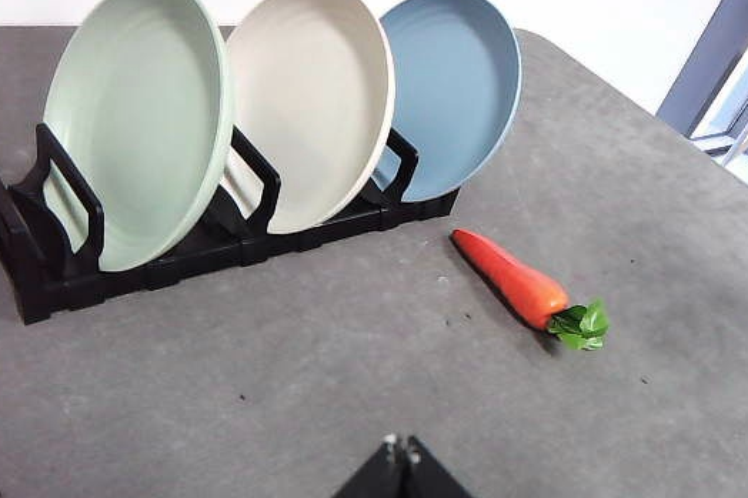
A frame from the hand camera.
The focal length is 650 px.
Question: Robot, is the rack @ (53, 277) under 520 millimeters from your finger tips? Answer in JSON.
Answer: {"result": true}

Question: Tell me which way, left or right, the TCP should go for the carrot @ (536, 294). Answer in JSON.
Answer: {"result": "right"}

